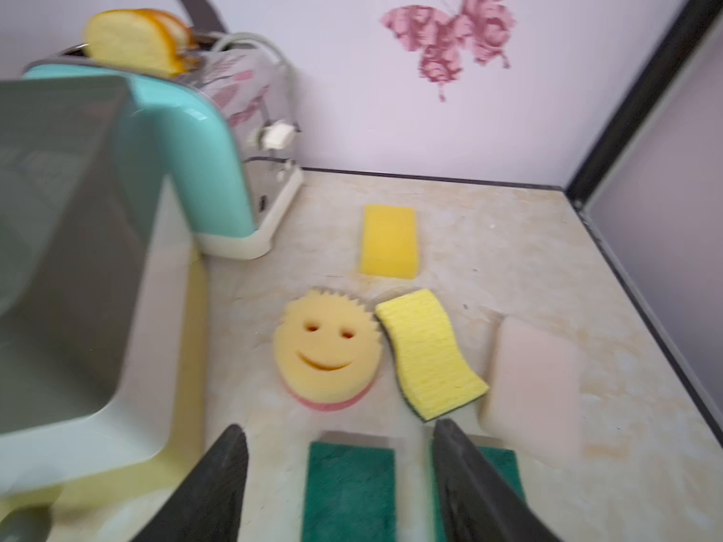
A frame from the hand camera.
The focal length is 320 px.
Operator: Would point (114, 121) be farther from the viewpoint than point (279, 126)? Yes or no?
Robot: no
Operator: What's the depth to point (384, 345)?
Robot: ~349 mm
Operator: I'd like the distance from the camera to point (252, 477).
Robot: ~258 mm
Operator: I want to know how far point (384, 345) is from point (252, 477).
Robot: ~166 mm
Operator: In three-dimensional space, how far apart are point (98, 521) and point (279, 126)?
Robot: ~371 mm
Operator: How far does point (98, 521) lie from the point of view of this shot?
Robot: ~230 mm
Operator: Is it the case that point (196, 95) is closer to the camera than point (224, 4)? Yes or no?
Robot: yes
